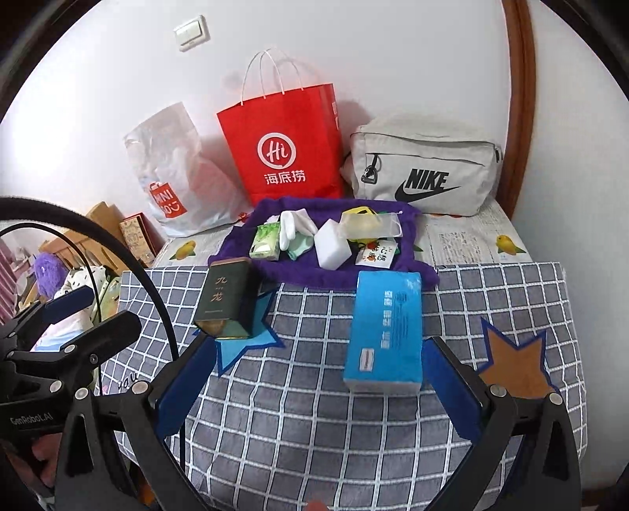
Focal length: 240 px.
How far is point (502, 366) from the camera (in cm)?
24.4
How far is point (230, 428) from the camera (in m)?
0.26
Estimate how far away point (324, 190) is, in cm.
50.9
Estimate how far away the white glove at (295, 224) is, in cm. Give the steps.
Actual size ~ 6.5 cm
Opposite edges: (280, 233), (310, 217)
Size in pixels = sqrt((310 - 280)**2 + (233 - 217)**2) = 34 px
Distance from the camera = focal length * actual size / size in pixels = 240 * 6.5 / 34 = 45.9 cm
